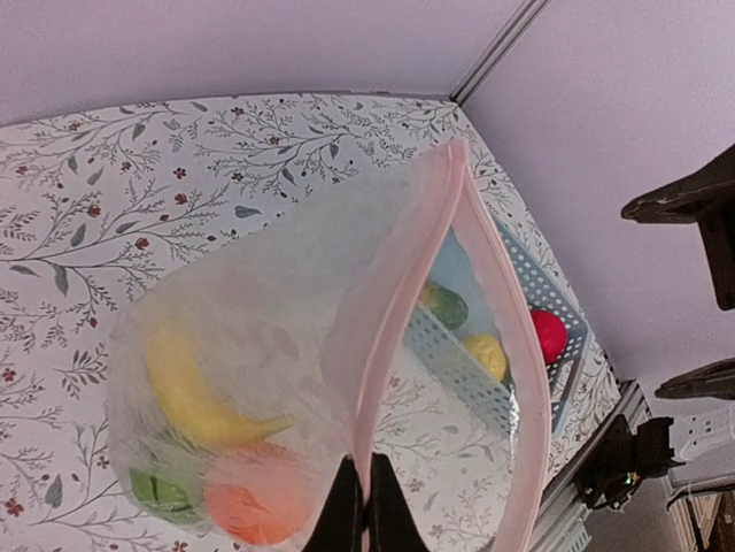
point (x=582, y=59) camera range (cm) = 59.0
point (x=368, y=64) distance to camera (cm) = 63.3
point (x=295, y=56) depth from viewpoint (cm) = 54.1
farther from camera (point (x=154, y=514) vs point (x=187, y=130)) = point (x=187, y=130)
